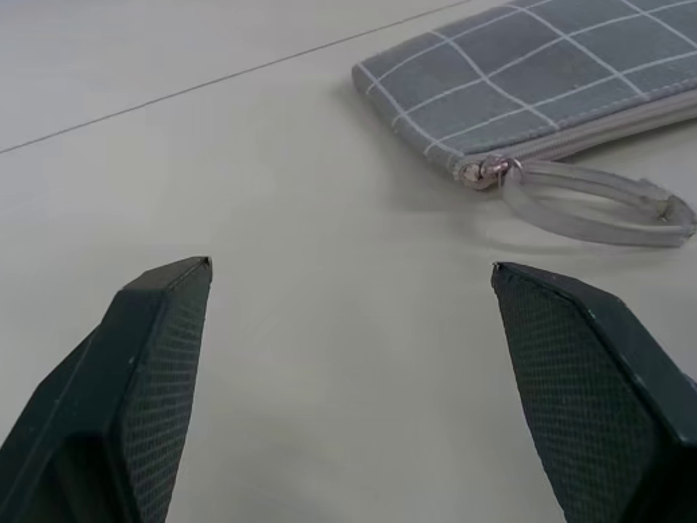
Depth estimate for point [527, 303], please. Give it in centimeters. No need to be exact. 9 centimeters
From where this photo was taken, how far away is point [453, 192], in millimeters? 203 millimeters
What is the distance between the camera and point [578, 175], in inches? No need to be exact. 8 inches
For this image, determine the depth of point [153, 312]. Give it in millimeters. 70 millimeters
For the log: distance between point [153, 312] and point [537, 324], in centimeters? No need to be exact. 6 centimeters
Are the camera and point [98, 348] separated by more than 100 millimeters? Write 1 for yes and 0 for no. 0
